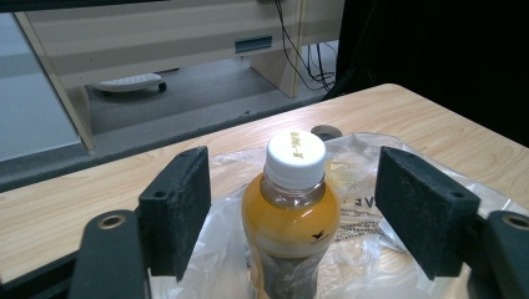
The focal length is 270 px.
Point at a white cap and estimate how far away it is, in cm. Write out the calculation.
Pixel: (295, 165)
Opposite edges: (266, 157), (324, 161)
Apparent size = √((324 − 266)² + (161 − 157)²) = 58 px
Physical size ≈ 2.7 cm
Depth = focal length × physical size / apparent size = 270 × 2.7 / 58 = 12.6 cm
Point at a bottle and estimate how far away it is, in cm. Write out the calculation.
Pixel: (288, 206)
Opposite edges: (241, 214), (338, 214)
Apparent size = 338 − 241 = 97 px
Physical size ≈ 5.4 cm
Depth = focal length × physical size / apparent size = 270 × 5.4 / 97 = 15.0 cm
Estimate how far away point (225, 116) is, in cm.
157.6
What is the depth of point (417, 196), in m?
0.080
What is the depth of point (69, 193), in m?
0.323
